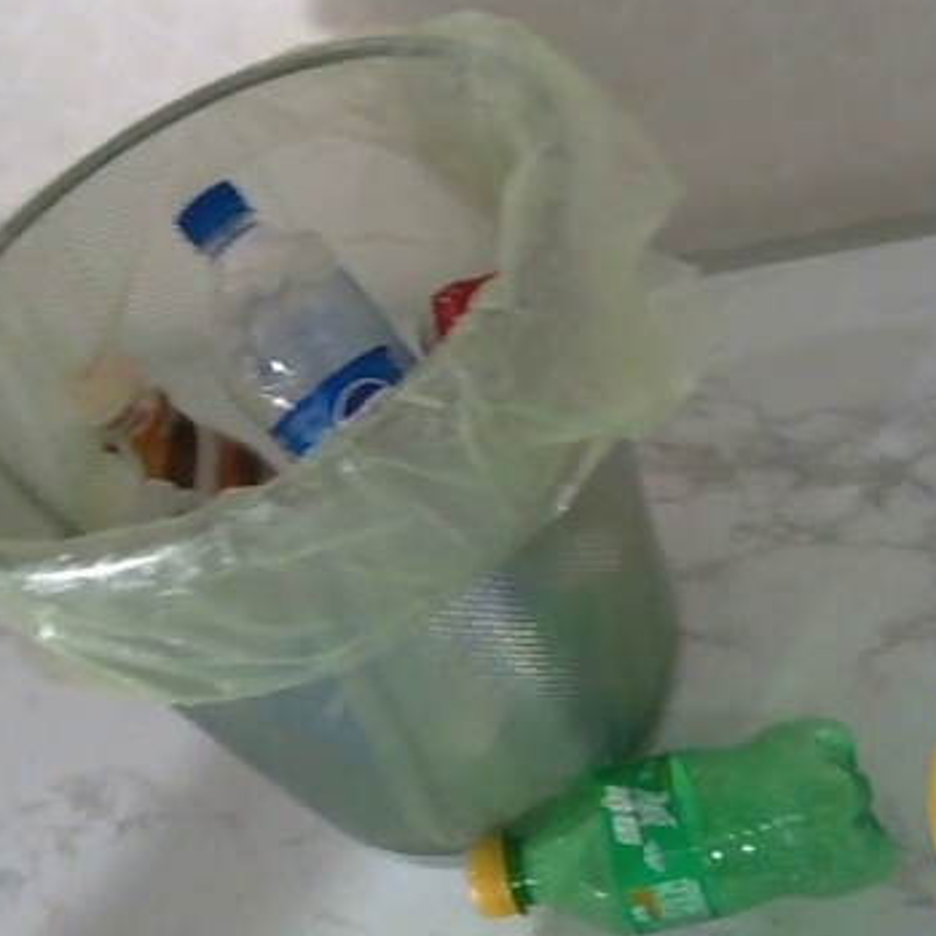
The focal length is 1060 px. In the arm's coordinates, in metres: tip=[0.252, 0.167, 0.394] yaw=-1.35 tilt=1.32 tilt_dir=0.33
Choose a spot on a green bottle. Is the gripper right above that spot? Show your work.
Green bottle: at (704, 832)
Spot straight below the gripper: below the image
Offset right in the image ≈ -0.020 m
Offset up in the image ≈ 0.134 m
Image right, in the arm's axes = (cos(yaw), sin(yaw)) = (cos(-1.35), sin(-1.35)) = (0.219, -0.976)
Image up, in the arm's axes = (-sin(yaw), cos(yaw)) = (0.976, 0.219)
Move = offset right × image right + offset up × image up = -0.020 × (0.219, -0.976) + 0.134 × (0.976, 0.219) = (0.126, 0.049) m
Target = tip + move = (0.252, 0.167) + (0.126, 0.049) = (0.378, 0.216) m
Length of the move = √(0.126² + 0.049²) = 0.135 m
Lined up (within 0.02 m)? 0.135 ≥ 0.02, so no
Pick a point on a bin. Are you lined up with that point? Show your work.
Bin: at (355, 524)
Spot straight below the gripper: below the image
Offset right in the image ≈ -0.064 m
Offset up in the image ≈ 0.133 m
Image right, in the arm's axes = (cos(yaw), sin(yaw)) = (cos(-1.35), sin(-1.35)) = (0.219, -0.976)
Image up, in the arm's axes = (-sin(yaw), cos(yaw)) = (0.976, 0.219)
Move = offset right × image right + offset up × image up = -0.064 × (0.219, -0.976) + 0.133 × (0.976, 0.219) = (0.116, 0.092) m
Target = tip + move = (0.252, 0.167) + (0.116, 0.092) = (0.368, 0.259) m
Length of the move = √(0.116² + 0.092²) = 0.148 m
Lined up (within 0.02 m)? 0.148 ≥ 0.02, so no
